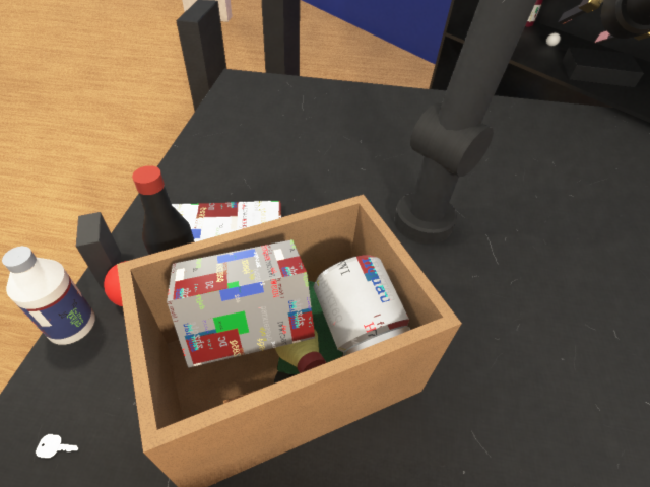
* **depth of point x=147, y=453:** 313 mm
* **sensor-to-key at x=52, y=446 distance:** 455 mm
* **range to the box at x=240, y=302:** 389 mm
